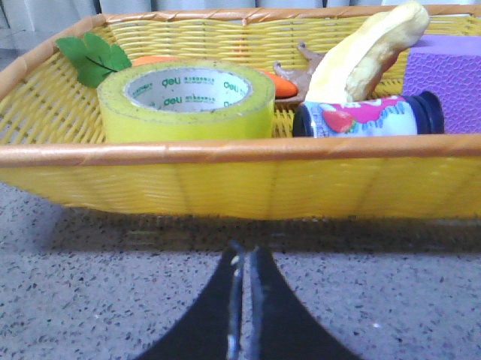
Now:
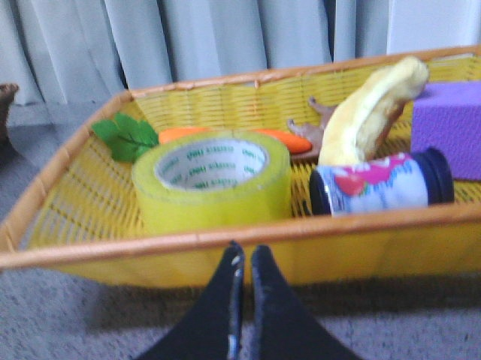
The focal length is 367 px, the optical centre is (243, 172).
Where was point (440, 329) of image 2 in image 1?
[415, 271]
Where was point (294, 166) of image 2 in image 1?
[277, 110]
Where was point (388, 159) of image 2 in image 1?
[379, 100]
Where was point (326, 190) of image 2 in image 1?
[312, 125]
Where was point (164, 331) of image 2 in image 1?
[122, 256]
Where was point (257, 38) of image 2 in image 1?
out of view
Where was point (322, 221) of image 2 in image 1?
[310, 141]
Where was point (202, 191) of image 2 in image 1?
[176, 113]
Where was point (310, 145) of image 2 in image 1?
[296, 89]
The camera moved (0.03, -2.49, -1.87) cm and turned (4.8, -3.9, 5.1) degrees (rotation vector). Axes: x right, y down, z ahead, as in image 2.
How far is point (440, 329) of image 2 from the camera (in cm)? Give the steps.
Match in image 1: (415, 271)
Lens distortion: small
Without the rotation = (415, 271) rotated by (-4.8, 3.9, -5.1) degrees = (462, 291)
Disparity in y = 291 - 329 = -38 px
Pixels from centre = 291 - 172 = 119 px
Depth = (focal length * move down - pixels from centre * move ahead) / disparity = (367 * (-2.49) - 119 * (-1.87)) / (-38) = (-913.83 - (-222.53)) / (-38) = -691.3 / (-38) = 18.2 cm
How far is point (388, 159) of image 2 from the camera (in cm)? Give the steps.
Match in image 1: (379, 100)
Lens distortion: small
Without the rotation = (379, 100) rotated by (-4.8, 3.9, -5.1) degrees = (400, 117)
Disparity in y = 117 - 159 = -42 px
Pixels from centre = 117 - 172 = -55 px
Depth = (focal length * move down - pixels from centre * move ahead) / disparity = (367 * (-2.49) - (-55) * (-1.87)) / (-42) = (-913.83 - 102.85) / (-42) = -1016.68 / (-42) = 24.2 cm
